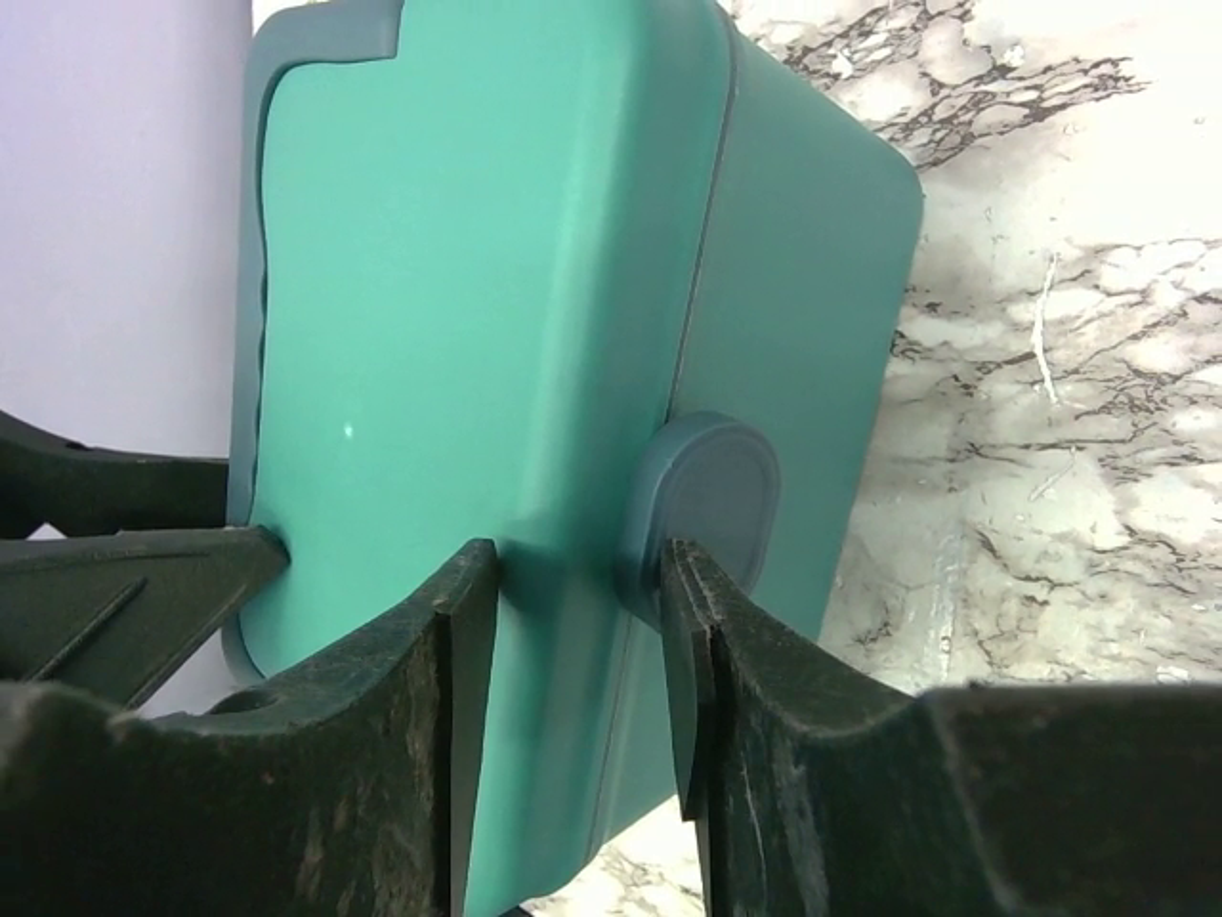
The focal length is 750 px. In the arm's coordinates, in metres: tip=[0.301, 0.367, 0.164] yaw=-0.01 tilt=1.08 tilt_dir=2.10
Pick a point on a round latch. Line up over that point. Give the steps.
Round latch: pixel (701, 501)
Spot straight below the gripper: (580, 554)
Gap right in the image ≈ 0.014 m
Gap up in the image ≈ 0.010 m
Image right, in the arm's axes = (cos(yaw), sin(yaw)) = (cos(-0.01), sin(-0.01)) = (1.000, -0.010)
Image up, in the arm's axes = (-sin(yaw), cos(yaw)) = (0.010, 1.000)
Move = gap right * image right + gap up * image up = 0.014 * (1.000, -0.010) + 0.010 * (0.010, 1.000) = (0.014, 0.010) m
Target = tip + move = (0.301, 0.367) + (0.014, 0.010) = (0.315, 0.377) m
Distance to move = sqrt(0.014^2 + 0.010^2) = 0.017 m
Lined up already (within 0.02 m)? 0.017 < 0.02, so yes
